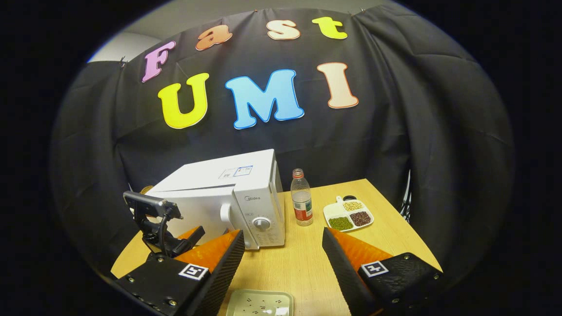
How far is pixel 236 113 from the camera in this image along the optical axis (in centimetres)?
70.6

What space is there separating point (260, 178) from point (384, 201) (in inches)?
19.07

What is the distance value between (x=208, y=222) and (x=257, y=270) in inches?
7.67

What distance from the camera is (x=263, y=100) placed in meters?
0.696

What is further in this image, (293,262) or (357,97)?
(357,97)

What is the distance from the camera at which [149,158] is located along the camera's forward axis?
0.678 meters

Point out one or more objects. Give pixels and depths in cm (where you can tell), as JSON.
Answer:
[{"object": "pale green square plate", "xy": [260, 309]}, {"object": "upright clear bottle", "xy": [301, 197]}, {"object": "white divided dish", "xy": [348, 215], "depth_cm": 45.1}]

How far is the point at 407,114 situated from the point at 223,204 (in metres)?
0.853

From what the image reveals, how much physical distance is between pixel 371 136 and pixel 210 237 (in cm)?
85.7

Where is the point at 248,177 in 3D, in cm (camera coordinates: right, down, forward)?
(-7.8, 5.2, 36.8)

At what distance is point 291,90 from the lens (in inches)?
27.03

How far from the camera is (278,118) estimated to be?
0.719 metres

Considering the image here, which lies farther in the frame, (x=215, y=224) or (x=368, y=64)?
(x=368, y=64)

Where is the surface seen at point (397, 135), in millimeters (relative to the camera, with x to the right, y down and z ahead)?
(619, -145, 655)

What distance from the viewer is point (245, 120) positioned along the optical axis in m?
0.717

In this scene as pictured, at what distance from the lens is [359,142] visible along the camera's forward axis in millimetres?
730

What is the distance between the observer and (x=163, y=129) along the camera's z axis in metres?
0.684

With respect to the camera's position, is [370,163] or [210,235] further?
[370,163]
